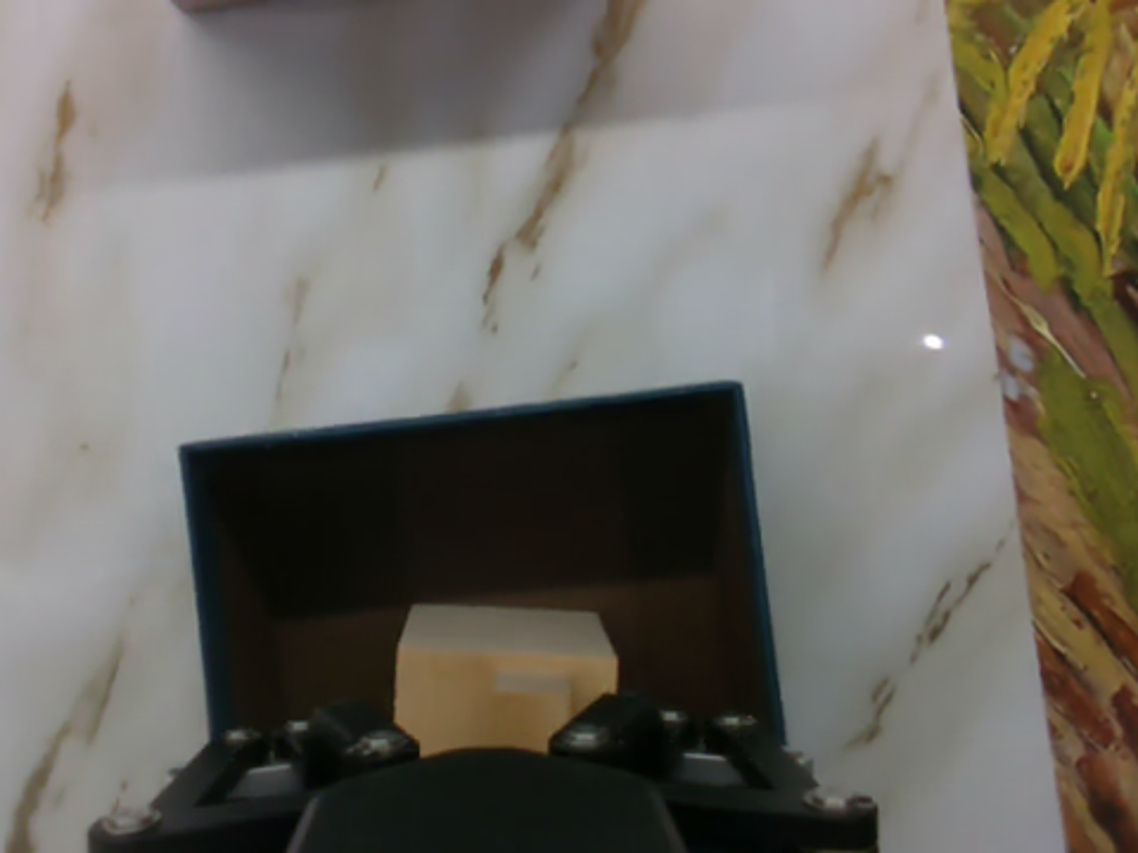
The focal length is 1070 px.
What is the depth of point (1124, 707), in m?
0.342
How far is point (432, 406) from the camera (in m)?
0.343
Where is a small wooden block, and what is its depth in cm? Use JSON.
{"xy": [503, 666], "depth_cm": 28.0}
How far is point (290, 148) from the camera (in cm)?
34.2
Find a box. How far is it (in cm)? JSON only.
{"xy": [555, 505], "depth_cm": 34.0}
